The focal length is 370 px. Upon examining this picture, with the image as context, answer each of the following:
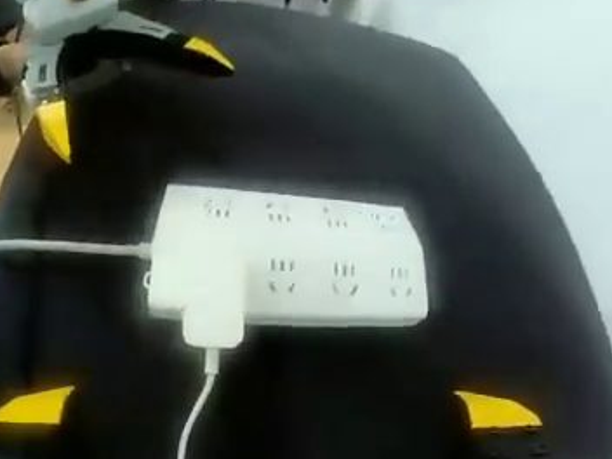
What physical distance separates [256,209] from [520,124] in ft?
1.692

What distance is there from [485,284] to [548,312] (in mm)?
98

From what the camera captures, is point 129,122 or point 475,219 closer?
point 129,122

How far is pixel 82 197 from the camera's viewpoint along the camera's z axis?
0.268 meters

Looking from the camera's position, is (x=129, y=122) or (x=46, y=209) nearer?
(x=46, y=209)

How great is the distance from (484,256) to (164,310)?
0.308 m

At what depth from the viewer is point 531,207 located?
1.422 ft

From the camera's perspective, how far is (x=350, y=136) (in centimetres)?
40.1

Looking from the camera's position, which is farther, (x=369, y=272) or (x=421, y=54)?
(x=421, y=54)

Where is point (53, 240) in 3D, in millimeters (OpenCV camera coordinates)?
(-186, 8, 226)

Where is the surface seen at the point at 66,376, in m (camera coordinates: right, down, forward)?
(-0.154, 0.097, 0.189)

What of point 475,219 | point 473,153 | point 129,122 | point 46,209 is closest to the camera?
point 46,209

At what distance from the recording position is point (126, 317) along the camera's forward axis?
0.226 metres

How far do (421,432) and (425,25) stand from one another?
89.6cm

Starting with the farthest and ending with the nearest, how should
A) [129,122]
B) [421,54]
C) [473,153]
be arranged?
1. [421,54]
2. [473,153]
3. [129,122]

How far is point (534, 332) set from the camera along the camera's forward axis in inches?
12.35

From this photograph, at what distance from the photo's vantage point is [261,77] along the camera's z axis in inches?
16.92

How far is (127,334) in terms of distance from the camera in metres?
0.220

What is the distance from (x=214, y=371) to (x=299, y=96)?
345 millimetres

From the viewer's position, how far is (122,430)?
0.184m

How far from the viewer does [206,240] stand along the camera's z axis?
0.786 ft

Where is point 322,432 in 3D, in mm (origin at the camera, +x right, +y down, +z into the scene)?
(14, 134, 218)

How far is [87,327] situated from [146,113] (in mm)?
230
